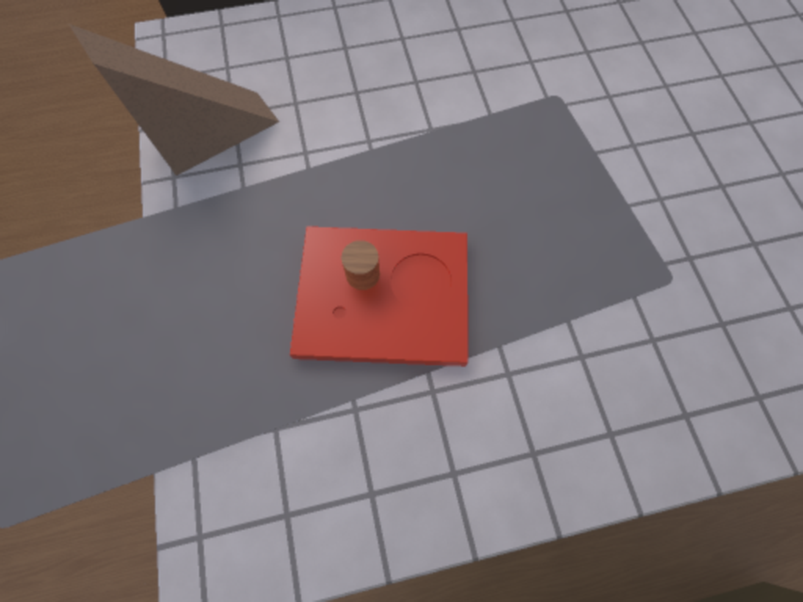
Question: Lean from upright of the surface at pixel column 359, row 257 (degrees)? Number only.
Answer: 90

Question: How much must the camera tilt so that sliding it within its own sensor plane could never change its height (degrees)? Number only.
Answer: 21

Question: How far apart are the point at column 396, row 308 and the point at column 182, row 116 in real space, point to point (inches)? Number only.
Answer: 8.9

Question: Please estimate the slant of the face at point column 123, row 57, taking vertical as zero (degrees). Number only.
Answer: 41

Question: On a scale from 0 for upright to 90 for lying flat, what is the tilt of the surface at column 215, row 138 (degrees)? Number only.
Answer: 0

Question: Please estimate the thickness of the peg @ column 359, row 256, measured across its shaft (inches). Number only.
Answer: 1.0

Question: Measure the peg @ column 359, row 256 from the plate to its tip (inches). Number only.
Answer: 1.2

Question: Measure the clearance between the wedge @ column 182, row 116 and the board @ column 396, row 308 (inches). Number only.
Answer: 4.6

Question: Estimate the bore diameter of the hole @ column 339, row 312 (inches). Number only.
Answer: 0.4

